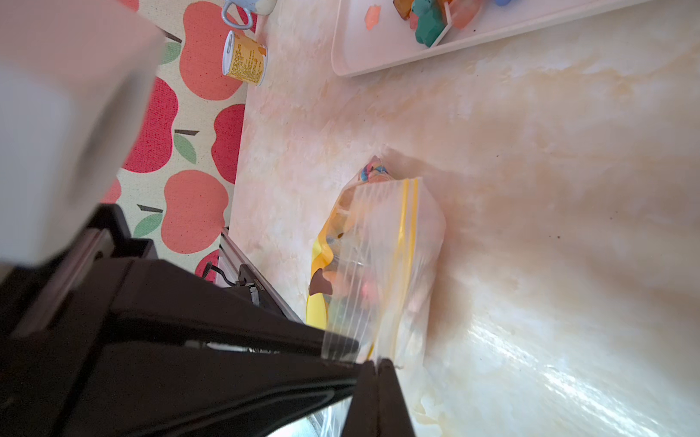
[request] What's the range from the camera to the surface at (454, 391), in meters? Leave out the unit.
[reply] 0.188
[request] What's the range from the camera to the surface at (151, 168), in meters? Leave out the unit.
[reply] 0.654
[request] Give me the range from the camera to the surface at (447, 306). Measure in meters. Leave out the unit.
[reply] 0.197
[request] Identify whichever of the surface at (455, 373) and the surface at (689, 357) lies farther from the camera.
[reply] surface at (455, 373)
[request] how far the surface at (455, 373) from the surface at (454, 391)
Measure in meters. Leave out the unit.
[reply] 0.011
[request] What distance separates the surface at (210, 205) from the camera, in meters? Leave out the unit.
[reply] 0.734
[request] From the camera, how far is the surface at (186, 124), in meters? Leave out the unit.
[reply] 0.667
